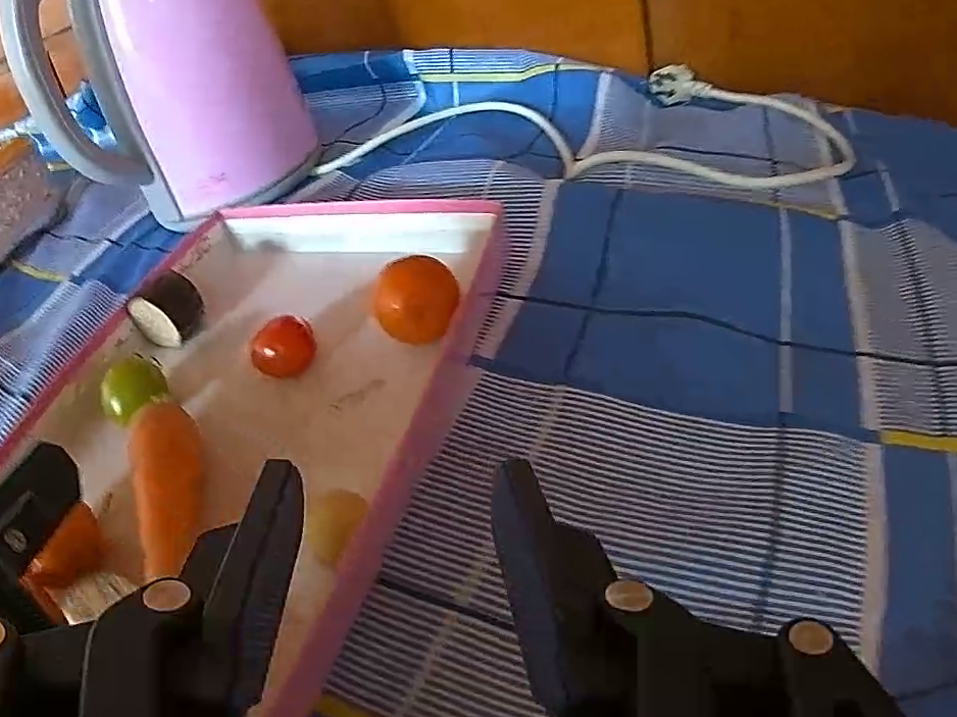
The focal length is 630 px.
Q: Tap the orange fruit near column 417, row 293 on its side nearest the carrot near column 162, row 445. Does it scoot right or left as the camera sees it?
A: right
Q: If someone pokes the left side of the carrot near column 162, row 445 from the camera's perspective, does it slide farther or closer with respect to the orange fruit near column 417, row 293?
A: closer
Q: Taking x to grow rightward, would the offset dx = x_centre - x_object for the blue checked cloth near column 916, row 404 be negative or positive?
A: negative
